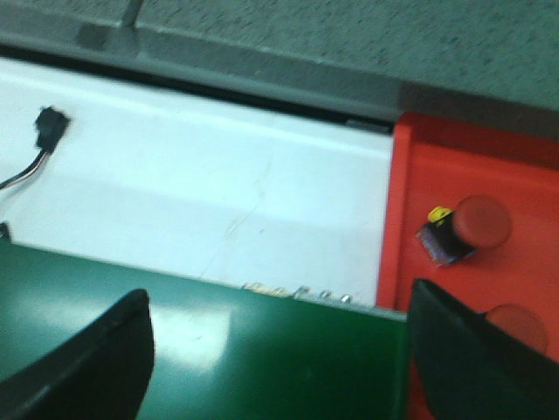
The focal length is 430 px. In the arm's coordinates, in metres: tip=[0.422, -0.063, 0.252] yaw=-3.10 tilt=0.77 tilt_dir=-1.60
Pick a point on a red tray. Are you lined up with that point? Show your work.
Red tray: pixel (447, 161)
Spot straight below the gripper: (271, 358)
Offset right in the picture ≈ 0.161 m
Offset up in the picture ≈ 0.166 m
Picture right, in the arm's axes = (cos(yaw), sin(yaw)) = (cos(-3.10), sin(-3.10)) = (-0.999, -0.042)
Picture up, in the arm's axes = (-sin(yaw), cos(yaw)) = (0.042, -0.999)
Move = offset right × picture right + offset up × picture up = 0.161 × (-0.999, -0.042) + 0.166 × (0.042, -0.999) = (-0.154, -0.173) m
Target = tip + move = (0.422, -0.063) + (-0.154, -0.173) = (0.268, -0.236) m
Distance to move = √((-0.154)² + (-0.173)²) = 0.232 m
Lined up (within 0.02 m)? 0.232 ≥ 0.02, so no
